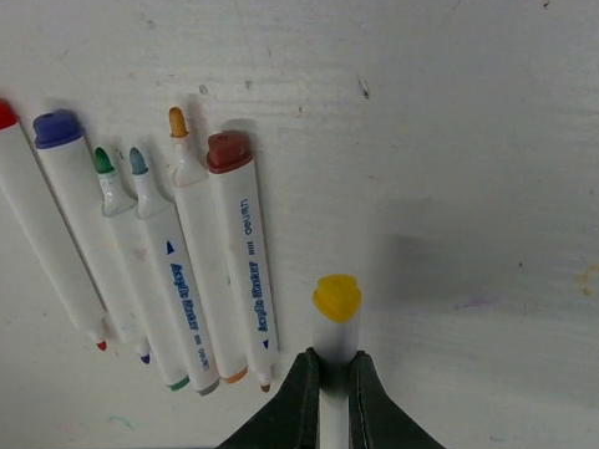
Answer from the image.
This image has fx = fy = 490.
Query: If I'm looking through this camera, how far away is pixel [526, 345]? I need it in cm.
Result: 15 cm
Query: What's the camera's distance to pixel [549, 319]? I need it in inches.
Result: 5 in
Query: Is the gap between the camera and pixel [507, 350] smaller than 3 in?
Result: No
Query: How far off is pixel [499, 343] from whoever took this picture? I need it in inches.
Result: 6 in
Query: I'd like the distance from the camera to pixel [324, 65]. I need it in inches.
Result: 5 in
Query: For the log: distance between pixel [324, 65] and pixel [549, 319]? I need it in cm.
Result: 10 cm
